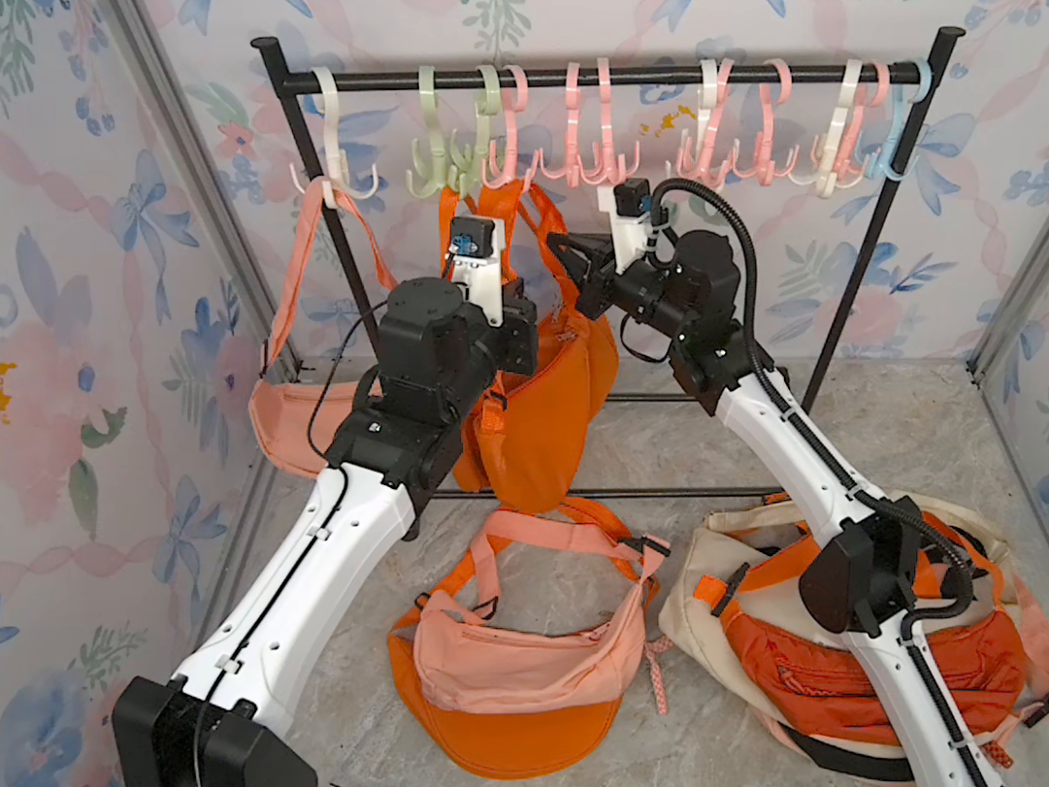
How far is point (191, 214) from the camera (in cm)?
99.3
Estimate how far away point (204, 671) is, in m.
0.429
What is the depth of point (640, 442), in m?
1.134
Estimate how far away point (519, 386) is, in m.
0.939
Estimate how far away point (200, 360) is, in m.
1.009
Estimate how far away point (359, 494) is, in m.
0.512
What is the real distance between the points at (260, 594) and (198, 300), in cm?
71.4
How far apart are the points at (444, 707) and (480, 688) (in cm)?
5.4
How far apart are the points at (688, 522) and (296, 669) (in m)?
0.673
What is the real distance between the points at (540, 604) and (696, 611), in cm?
24.4
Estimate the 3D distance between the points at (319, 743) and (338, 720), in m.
0.031
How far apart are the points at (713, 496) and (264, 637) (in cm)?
72.6
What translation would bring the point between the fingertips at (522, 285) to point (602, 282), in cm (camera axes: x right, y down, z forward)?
8.1, -0.7, 2.0
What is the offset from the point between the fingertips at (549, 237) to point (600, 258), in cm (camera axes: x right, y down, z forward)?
5.7, 3.7, -5.1
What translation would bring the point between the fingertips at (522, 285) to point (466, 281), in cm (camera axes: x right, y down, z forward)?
-3.5, 2.3, -12.4
